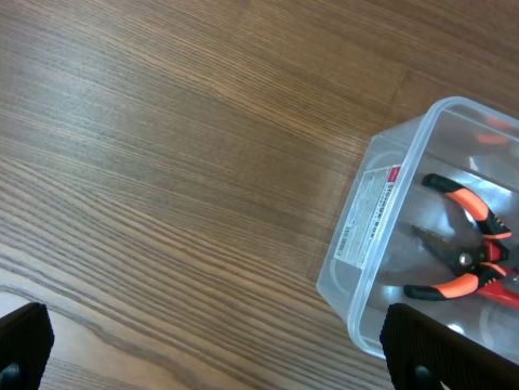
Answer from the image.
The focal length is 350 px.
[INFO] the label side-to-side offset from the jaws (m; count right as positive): +0.12
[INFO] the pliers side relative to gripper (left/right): right
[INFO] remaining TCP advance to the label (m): 0.17
